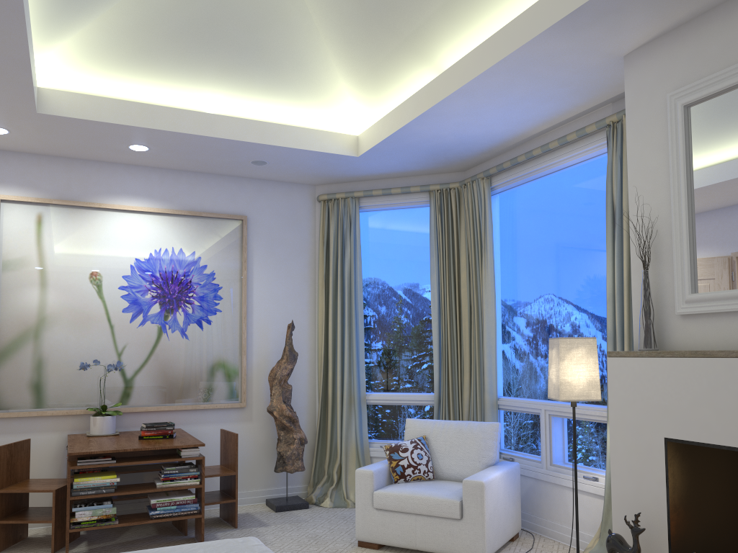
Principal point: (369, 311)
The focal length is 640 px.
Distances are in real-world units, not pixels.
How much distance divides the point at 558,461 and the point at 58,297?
344 cm

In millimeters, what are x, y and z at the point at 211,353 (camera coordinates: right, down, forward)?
(-1171, 316, 4745)

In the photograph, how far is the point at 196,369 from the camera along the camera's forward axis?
15.4 ft

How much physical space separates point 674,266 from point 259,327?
3.12 metres

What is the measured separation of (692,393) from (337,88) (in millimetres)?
2910

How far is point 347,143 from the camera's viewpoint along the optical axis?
14.5 ft

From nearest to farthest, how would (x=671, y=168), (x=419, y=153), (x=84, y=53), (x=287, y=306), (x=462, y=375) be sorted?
(x=671, y=168) → (x=84, y=53) → (x=419, y=153) → (x=462, y=375) → (x=287, y=306)

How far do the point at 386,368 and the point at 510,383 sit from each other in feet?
3.39

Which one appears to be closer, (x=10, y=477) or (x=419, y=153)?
(x=10, y=477)

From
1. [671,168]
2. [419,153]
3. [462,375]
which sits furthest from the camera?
[462,375]

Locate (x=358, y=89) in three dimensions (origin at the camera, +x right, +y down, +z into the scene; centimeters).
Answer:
(-7, -145, 419)

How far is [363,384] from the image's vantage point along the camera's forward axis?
16.3ft

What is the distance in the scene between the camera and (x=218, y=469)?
4.28m

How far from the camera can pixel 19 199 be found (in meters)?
4.25

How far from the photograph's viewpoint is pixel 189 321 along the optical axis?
4.69 metres

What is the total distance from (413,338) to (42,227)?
2739 mm

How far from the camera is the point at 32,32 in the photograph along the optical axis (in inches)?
129

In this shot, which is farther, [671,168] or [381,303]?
[381,303]

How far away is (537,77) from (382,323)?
236 centimetres

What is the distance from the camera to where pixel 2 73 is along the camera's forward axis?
10.1 ft

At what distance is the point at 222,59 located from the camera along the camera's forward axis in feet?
12.7

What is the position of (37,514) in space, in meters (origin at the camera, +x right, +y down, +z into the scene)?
(-1.98, 1.22, 3.81)
